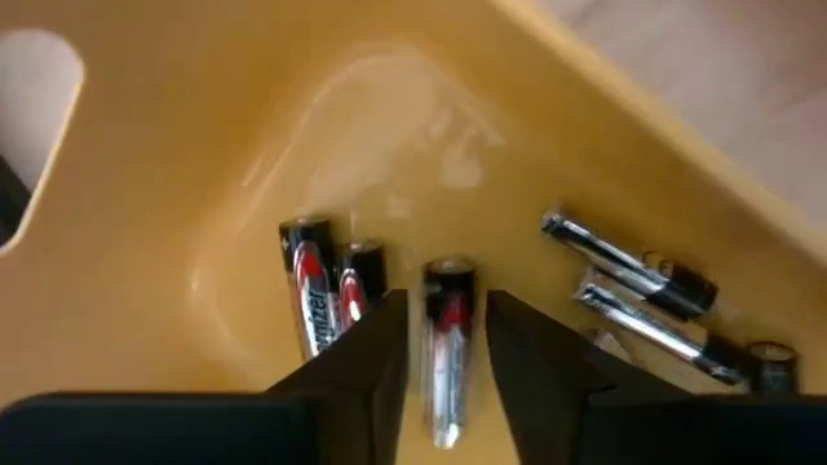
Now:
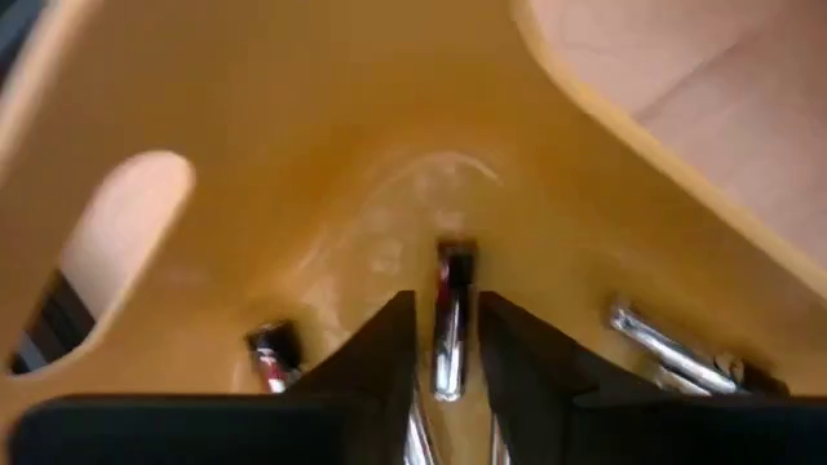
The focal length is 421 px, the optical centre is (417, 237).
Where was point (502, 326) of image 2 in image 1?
on the gripper
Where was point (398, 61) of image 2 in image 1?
out of view
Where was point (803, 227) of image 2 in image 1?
[757, 126]
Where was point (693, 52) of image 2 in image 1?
out of view
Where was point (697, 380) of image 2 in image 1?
[637, 282]
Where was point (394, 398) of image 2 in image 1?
on the gripper
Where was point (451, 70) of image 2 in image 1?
out of view
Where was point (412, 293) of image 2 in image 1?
on the gripper
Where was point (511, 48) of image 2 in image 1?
out of view
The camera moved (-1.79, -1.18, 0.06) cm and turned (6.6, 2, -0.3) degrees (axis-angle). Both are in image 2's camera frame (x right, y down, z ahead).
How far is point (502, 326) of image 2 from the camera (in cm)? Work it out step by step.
Same point in image 1: it moves with the camera, so can't triangulate
Estimated depth ~ 8.6 cm
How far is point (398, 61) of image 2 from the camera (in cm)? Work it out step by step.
Same point in image 1: out of view, so can't triangulate
Estimated depth ~ 9.9 cm
